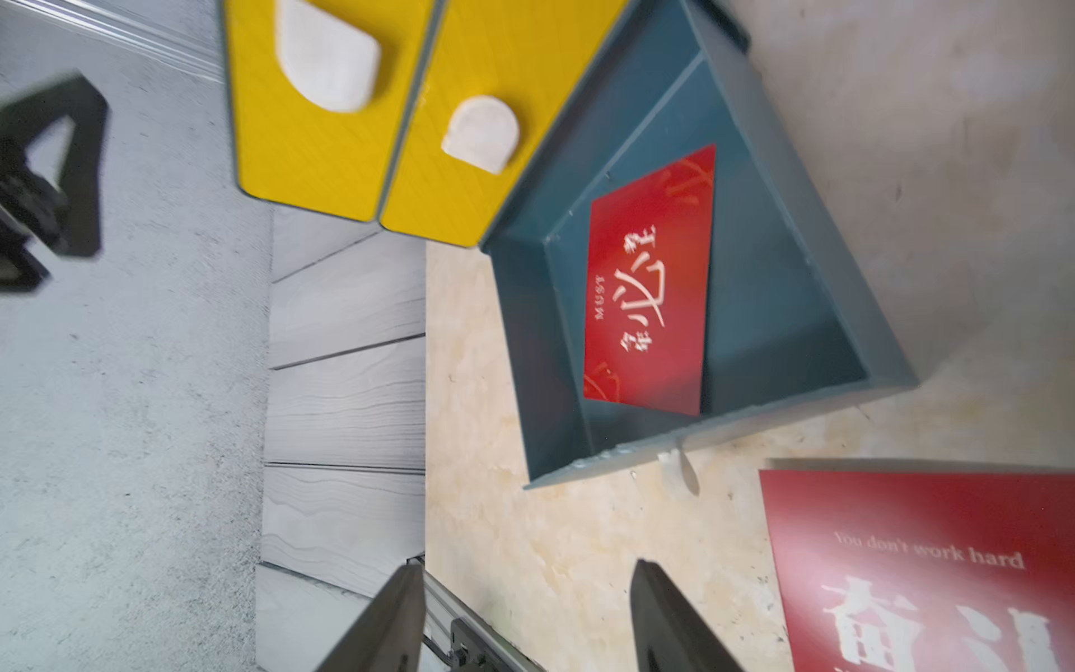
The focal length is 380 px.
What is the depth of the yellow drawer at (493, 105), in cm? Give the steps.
True size: about 6.7 cm
Edges: (429, 65), (543, 136)
Apparent size = sqrt((543 - 429)^2 + (136 - 65)^2) = 134 px
Depth = focal length * true size / apparent size = 380 * 6.7 / 134 = 19.0 cm
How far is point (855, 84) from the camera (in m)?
0.16
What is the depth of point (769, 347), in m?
0.18
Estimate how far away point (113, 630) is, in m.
0.45
